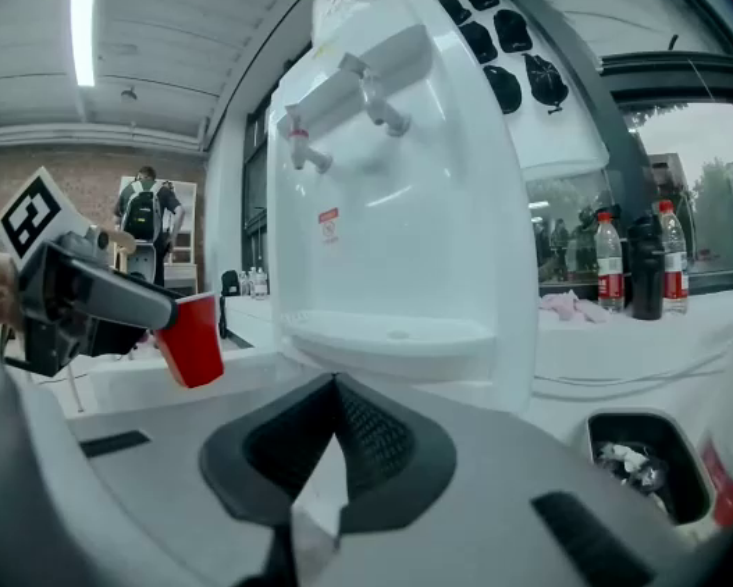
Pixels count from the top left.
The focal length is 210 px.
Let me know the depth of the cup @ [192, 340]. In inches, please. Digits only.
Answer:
5.5
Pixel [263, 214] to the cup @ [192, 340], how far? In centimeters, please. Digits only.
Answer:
182.0
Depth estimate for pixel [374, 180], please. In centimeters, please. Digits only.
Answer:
20.4
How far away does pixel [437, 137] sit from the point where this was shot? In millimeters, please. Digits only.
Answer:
159
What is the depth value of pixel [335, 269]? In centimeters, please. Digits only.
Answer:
24.6
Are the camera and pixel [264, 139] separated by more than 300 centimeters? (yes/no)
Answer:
no
